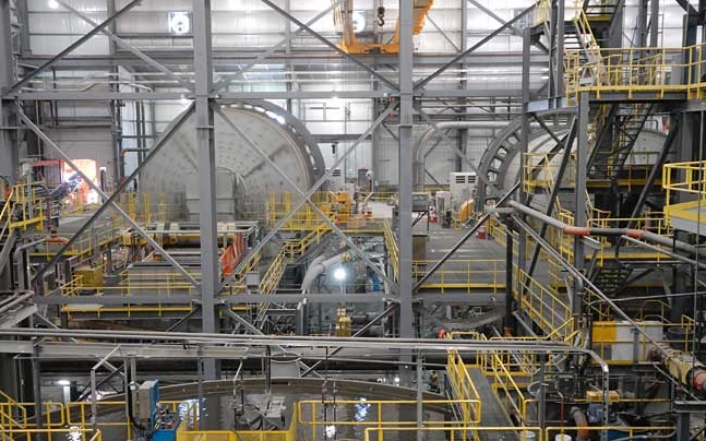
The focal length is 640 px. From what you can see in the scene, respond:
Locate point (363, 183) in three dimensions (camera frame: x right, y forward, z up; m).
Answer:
(0.71, 41.77, 2.39)

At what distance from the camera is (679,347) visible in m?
14.9

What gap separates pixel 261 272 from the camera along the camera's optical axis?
2199 cm

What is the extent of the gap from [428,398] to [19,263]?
9513 millimetres

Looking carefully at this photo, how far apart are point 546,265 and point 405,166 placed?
677 centimetres

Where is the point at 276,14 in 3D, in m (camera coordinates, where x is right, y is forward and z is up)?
(-4.87, 40.70, 13.11)

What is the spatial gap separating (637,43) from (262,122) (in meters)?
14.0

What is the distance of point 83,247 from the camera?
24.1m

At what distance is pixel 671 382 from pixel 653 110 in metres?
7.30

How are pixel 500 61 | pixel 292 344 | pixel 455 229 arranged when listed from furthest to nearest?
pixel 500 61 → pixel 455 229 → pixel 292 344

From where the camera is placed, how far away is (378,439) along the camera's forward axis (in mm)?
10863

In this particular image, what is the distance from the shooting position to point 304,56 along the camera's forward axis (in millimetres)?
37714

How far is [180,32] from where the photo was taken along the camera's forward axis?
39289 millimetres

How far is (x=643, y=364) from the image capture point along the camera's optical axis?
1380cm

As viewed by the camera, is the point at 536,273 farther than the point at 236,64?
No

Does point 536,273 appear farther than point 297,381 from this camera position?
Yes

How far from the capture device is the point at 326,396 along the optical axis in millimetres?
12346

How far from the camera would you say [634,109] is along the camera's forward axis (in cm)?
1807

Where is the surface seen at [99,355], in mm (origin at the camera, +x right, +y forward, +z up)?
(-4278, 10744, -2277)

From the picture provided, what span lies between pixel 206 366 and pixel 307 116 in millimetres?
28181

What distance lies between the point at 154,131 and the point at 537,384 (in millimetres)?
35737

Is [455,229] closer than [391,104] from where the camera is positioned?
No

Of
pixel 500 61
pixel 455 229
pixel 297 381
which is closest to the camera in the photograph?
pixel 297 381
